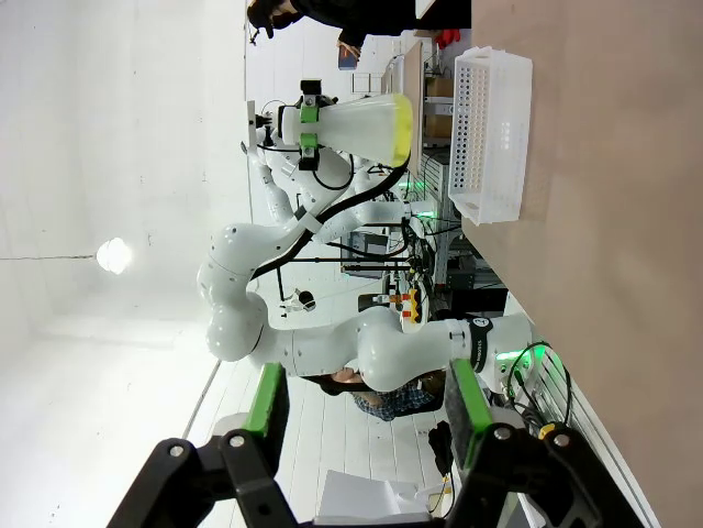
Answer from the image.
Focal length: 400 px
**Question:** Estimate the camera's range to the flask at column 352, row 123.
**Answer:** ~0.51 metres

**Question:** What depth would a depth sensor at the camera report for the basket at column 491, row 133?
**Answer:** ~0.56 metres

**Question:** Looking at this photo, what's the depth of point column 233, row 129?
**Answer:** ~4.14 metres

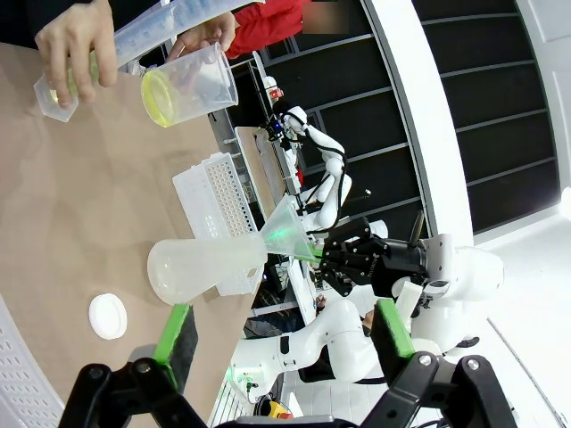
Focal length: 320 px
**Question:** Estimate the camera's range to the frosted conical flask at column 202, row 267.
**Answer:** ~0.43 metres

**Question:** What depth would a depth sensor at the camera report for the small white cap at column 106, row 315?
**Answer:** ~0.32 metres

**Question:** Looking at this photo, what's the depth of point column 533, row 41?
**Answer:** ~3.05 metres

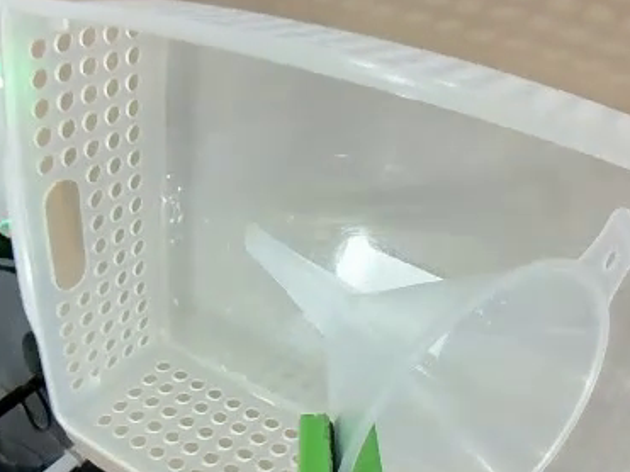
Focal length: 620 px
**Question:** Estimate the camera's range to the funnel at column 484, row 377.
**Answer:** ~0.18 metres

**Question:** What depth would a depth sensor at the camera report for point column 55, row 304?
**Answer:** ~0.26 metres

**Question:** Looking at this photo, what's the depth of point column 9, row 58?
**Answer:** ~0.20 metres

